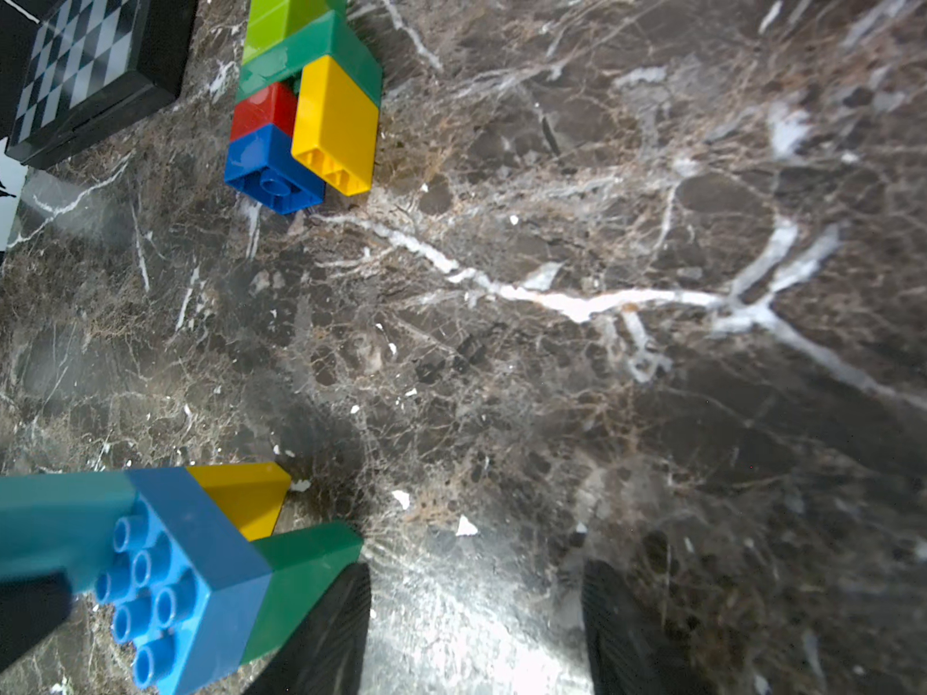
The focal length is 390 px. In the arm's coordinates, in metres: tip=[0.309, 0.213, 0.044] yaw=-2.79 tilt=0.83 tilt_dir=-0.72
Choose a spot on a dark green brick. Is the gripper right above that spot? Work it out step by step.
Dark green brick: at (305, 571)
Going straight down, the gripper lands at: (520, 552)
Error right in the picture ~ -0.067 m
Error up in the picture ~ -0.008 m
Picture right, in the arm's axes = (cos(yaw), sin(yaw)) = (cos(-2.79), sin(-2.79)) = (-0.939, -0.344)
Picture up, in the arm's axes = (-sin(yaw), cos(yaw)) = (0.344, -0.939)
Move = error right * picture right + error up * picture up = -0.067 * (-0.939, -0.344) + (-0.008) * (0.344, -0.939) = (0.060, 0.031) m
Goal = tip + move = (0.309, 0.213) + (0.060, 0.031) = (0.369, 0.244) m
Distance to move = sqrt(0.060**2 + 0.031**2) = 0.068 m
Lined up (within 0.02 m)? 0.068 >= 0.02, so no
